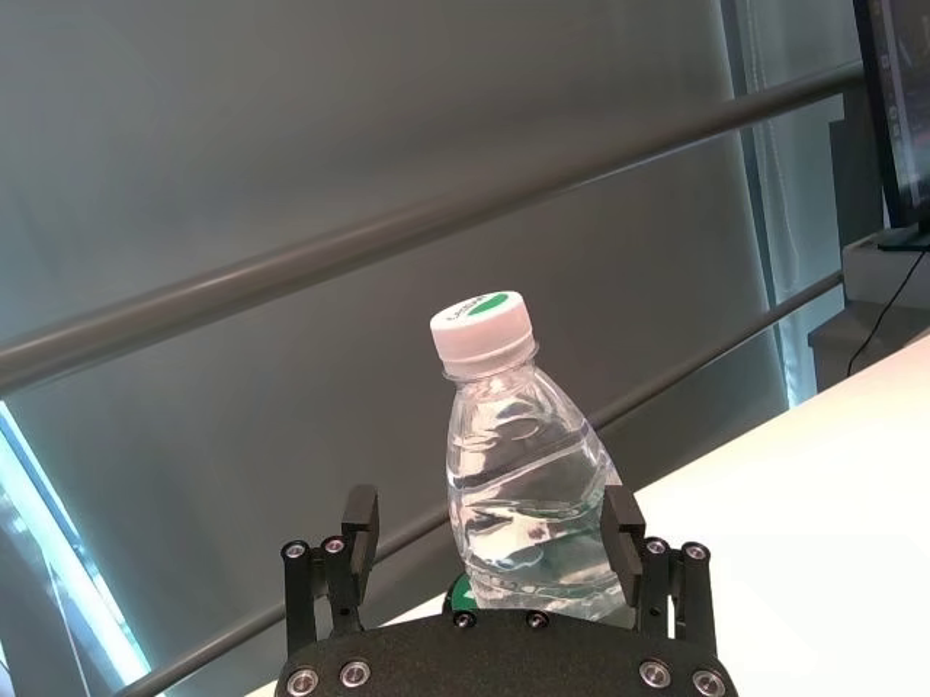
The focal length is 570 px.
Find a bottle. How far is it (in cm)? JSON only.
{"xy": [528, 465], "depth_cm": 16.7}
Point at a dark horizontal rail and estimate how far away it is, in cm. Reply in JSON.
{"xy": [137, 323], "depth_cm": 49.1}
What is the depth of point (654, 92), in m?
1.071
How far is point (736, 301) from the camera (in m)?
1.257
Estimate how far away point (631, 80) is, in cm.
104.1
